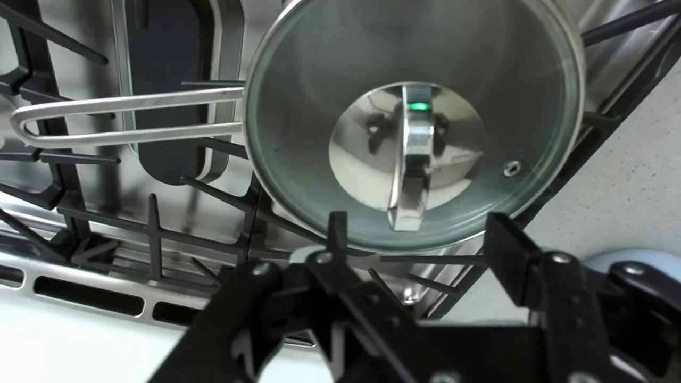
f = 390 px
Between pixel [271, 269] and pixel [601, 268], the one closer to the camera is pixel [271, 269].
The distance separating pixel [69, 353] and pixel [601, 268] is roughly 66.0cm.
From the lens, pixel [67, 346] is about 48.8cm away.
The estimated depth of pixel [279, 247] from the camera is 48.3cm.
